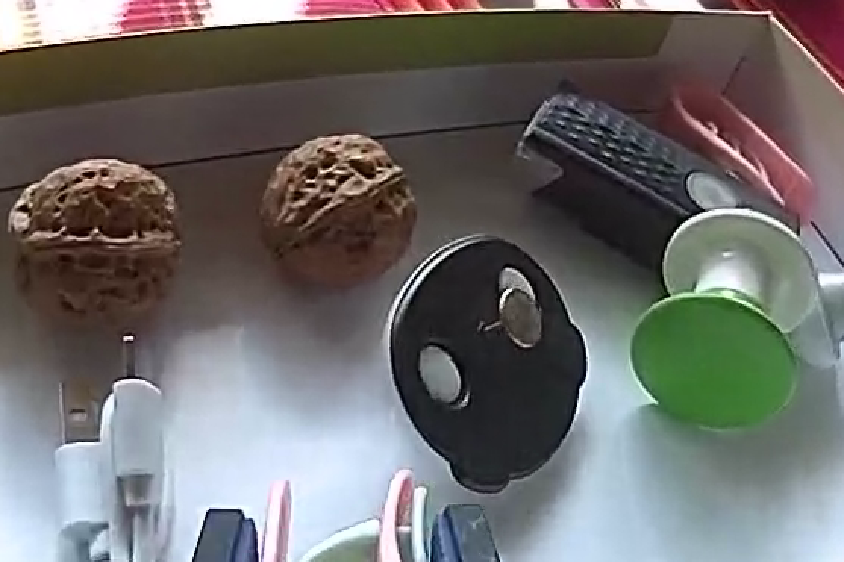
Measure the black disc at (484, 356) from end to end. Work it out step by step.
Real size ≈ 4.1 cm
Edges: (423, 264), (551, 457)
Apparent size = √((551 - 423)² + (457 - 264)²) = 232 px
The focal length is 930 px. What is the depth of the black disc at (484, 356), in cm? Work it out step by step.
Depth = focal length × real size / apparent size = 930 × 4.1 / 232 = 16.4 cm
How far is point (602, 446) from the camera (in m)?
0.17
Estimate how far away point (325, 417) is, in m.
0.16
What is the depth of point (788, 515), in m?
0.17
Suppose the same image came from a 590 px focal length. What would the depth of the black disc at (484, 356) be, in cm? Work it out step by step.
Depth = focal length × real size / apparent size = 590 × 4.1 / 232 = 10.4 cm
